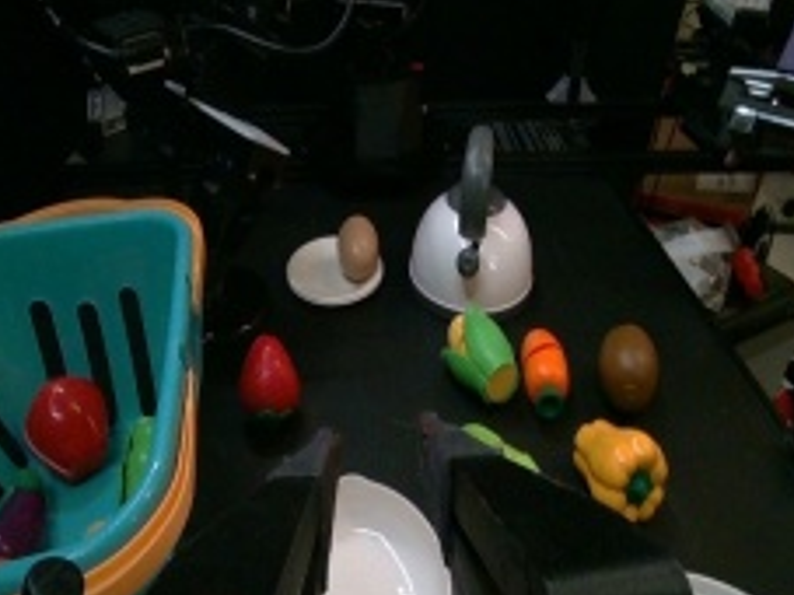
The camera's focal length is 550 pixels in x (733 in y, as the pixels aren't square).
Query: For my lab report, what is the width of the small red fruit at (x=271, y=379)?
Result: 0.039 meters
